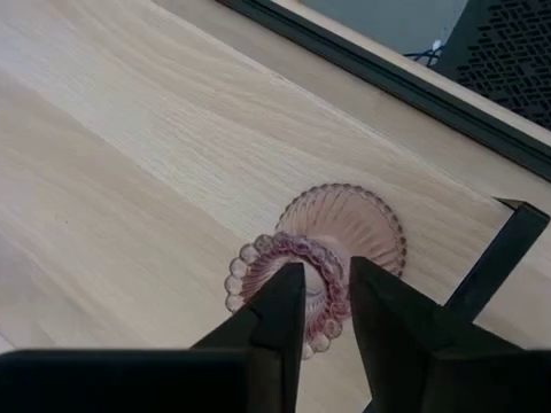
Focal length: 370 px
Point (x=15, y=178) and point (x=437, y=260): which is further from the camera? point (x=15, y=178)
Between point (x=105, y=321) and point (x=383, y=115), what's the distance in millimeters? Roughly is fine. 268 mm
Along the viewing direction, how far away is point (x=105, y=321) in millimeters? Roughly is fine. 253 mm
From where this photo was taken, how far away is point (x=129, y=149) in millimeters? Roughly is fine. 236 mm
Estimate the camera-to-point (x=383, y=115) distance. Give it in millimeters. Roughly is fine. 320 mm
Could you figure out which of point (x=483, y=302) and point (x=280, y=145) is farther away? point (x=280, y=145)
